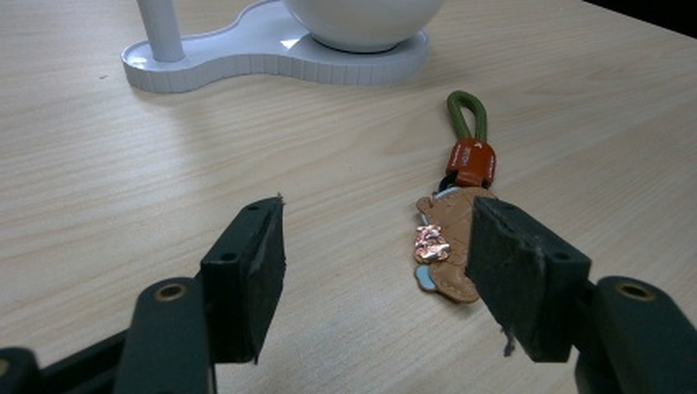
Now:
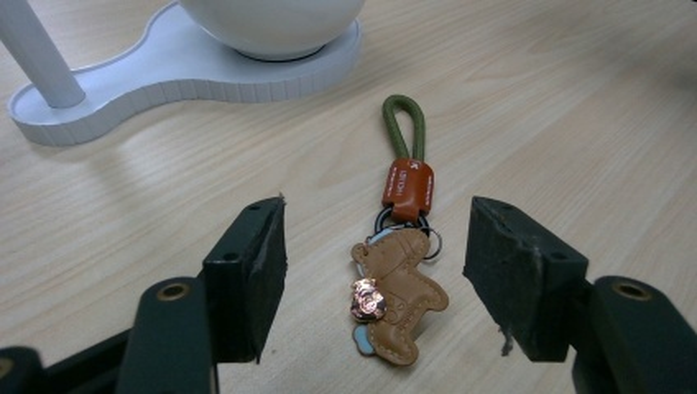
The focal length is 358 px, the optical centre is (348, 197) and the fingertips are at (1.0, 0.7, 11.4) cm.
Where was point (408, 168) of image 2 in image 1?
[472, 145]
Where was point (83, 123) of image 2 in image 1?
[181, 75]
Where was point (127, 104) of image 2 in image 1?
[218, 67]
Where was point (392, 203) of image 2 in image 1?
[456, 170]
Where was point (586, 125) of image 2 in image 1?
[646, 142]
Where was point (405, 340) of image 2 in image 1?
[467, 281]
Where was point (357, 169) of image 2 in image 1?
[421, 145]
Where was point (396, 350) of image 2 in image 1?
[459, 288]
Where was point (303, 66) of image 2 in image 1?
[375, 59]
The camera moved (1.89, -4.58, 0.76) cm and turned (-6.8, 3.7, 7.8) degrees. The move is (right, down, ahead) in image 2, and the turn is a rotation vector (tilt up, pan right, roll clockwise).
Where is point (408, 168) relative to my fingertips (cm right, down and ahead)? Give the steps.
Same point in image 1: (472, 145)
Lens distortion: small
Without the rotation = (472, 145) rotated by (6.8, -3.7, -7.8) degrees = (439, 87)
Shift in y = 87 − 168 = -81 px
Pixels from centre = 87 − 197 = -110 px
Depth = (focal length × move down − pixels from centre × move ahead) ÷ shift = (358 × (-4.58) − (-110) × 0.76) ÷ (-81) = (-1639.64 − (-83.6)) ÷ (-81) = -1556.04 ÷ (-81) = 19.2 cm
Right of the camera = (x − centre x) × depth ÷ focal length = (408 − 348) × 19.2 ÷ 358 = 3.2 cm
Down from the camera = (y − centre y) × depth ÷ focal length = (168 − 197) × 19.2 ÷ 358 = -1.6 cm
Offset = (right, down, depth) − fingertips = (3.2, -1.6, 19.2) − (1.0, 0.7, 11.4) = (2.2, -2.3, 7.8) cm
Between the fingers? no
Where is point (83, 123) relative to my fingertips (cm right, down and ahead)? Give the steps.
Same point in image 1: (181, 75)
Lens distortion: small
Without the rotation = (181, 75) rotated by (6.8, -3.7, -7.8) degrees = (124, 48)
Shift in y = 48 − 123 = -75 px
Pixels from centre = 48 − 197 = -149 px
Depth = (focal length × move down − pixels from centre × move ahead) ÷ shift = (358 × (-4.58) − (-149) × 0.76) ÷ (-75) = (-1639.64 − (-113.24)) ÷ (-75) = -1526.4 ÷ (-75) = 20.4 cm
Right of the camera ≈ -15.3 cm
Down from the camera ≈ -4.2 cm
Offset = (right, down, depth) − fingertips = (-15.3, -4.2, 20.4) − (1.0, 0.7, 11.4) = (-16.3, -4.9, 9.0) cm
Between the fingers? no
